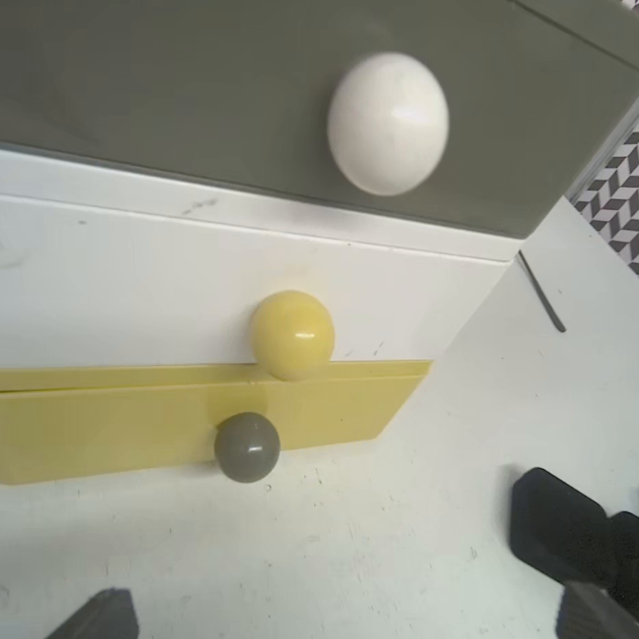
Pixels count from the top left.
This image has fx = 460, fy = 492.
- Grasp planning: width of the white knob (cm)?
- 3.1 cm
